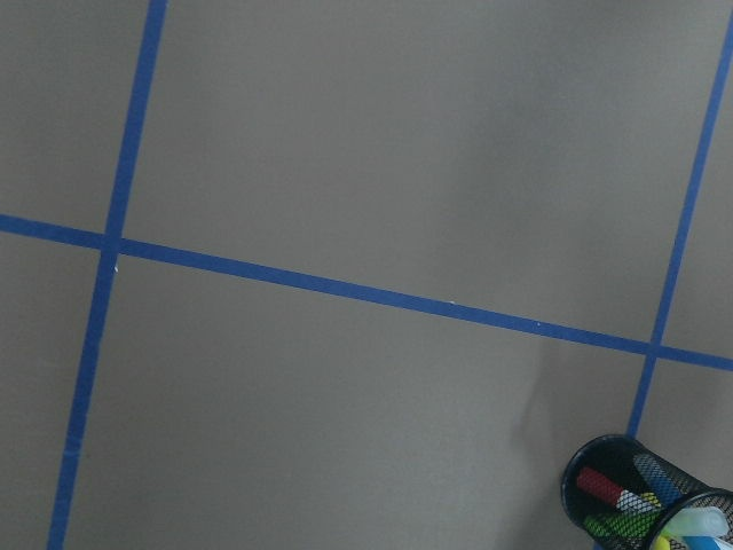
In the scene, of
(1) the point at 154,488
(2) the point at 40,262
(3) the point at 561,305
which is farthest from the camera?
(3) the point at 561,305

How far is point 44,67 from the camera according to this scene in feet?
1.014

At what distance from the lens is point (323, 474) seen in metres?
0.373

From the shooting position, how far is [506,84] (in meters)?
0.367

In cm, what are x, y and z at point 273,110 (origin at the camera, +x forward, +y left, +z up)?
(33.8, 5.9, 10.6)

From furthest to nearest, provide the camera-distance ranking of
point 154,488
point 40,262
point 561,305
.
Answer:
point 561,305 > point 154,488 > point 40,262

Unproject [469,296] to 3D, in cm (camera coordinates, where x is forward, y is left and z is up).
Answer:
(38.0, -7.3, -1.4)

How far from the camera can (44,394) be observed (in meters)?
0.329

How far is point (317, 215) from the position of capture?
0.351 m

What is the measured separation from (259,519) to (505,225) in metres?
0.268

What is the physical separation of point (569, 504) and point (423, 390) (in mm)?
148

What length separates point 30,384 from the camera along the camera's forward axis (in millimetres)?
327

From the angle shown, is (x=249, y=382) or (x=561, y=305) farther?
(x=561, y=305)

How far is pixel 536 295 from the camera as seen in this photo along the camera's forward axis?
39.0 cm

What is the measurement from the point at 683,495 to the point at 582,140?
24.4 centimetres

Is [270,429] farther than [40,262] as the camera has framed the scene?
Yes

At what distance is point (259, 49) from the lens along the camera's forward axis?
0.332 meters

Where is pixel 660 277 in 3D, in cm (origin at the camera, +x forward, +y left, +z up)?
(41.0, -22.7, 0.0)

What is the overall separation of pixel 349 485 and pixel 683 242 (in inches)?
12.29

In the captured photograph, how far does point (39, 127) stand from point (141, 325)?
131 millimetres

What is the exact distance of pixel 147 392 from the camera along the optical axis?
0.342m

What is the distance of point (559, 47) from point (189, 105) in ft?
0.834
